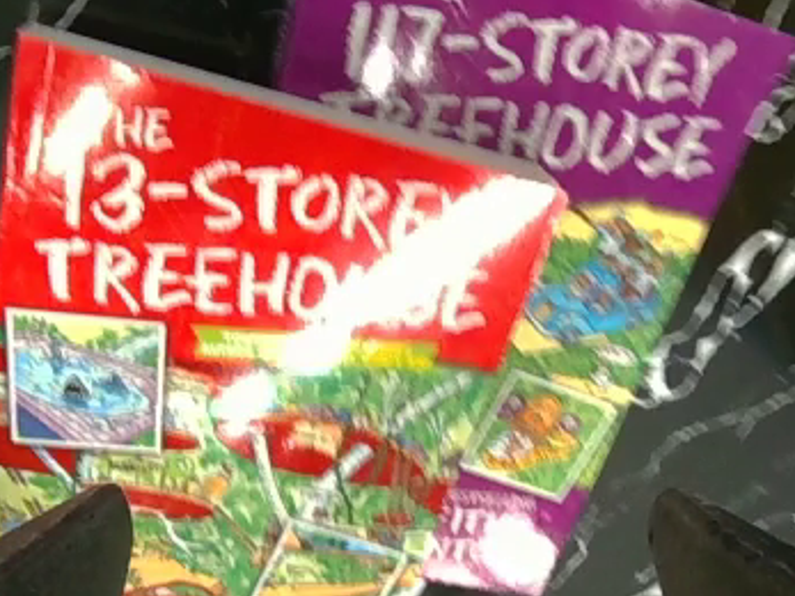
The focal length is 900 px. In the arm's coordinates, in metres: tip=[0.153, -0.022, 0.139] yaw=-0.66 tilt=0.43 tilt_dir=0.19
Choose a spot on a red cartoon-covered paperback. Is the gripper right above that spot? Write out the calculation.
Red cartoon-covered paperback: pixel (260, 292)
Spot straight below the gripper: (297, 292)
Offset right in the picture ~ -0.009 m
Offset up in the picture ~ 0.000 m
Picture right, in the arm's axes = (cos(yaw), sin(yaw)) = (cos(-0.66), sin(-0.66)) = (0.790, -0.613)
Picture up, in the arm's axes = (-sin(yaw), cos(yaw)) = (0.613, 0.790)
Move = offset right * picture right + offset up * picture up = -0.009 * (0.790, -0.613) + 0.000 * (0.613, 0.790) = (-0.007, 0.006) m
Goal = tip + move = (0.153, -0.022) + (-0.007, 0.006) = (0.146, -0.016) m
Distance to move = sqrt((-0.007)**2 + 0.006**2) = 0.009 m
Lined up (within 0.02 m)? 0.009 < 0.02, so yes
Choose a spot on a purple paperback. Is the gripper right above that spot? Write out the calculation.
Purple paperback: pixel (443, 28)
Spot straight below the gripper: (297, 292)
Offset right in the picture ~ 0.043 m
Offset up in the picture ~ 0.057 m
Picture right, in the arm's axes = (cos(yaw), sin(yaw)) = (cos(-0.66), sin(-0.66)) = (0.790, -0.613)
Picture up, in the arm's axes = (-sin(yaw), cos(yaw)) = (0.613, 0.790)
Move = offset right * picture right + offset up * picture up = 0.043 * (0.790, -0.613) + 0.057 * (0.613, 0.790) = (0.069, 0.019) m
Goal = tip + move = (0.153, -0.022) + (0.069, 0.019) = (0.222, -0.003) m
Distance to move = sqrt(0.069**2 + 0.019**2) = 0.072 m
Lined up (within 0.02 m)? 0.072 >= 0.02, so no
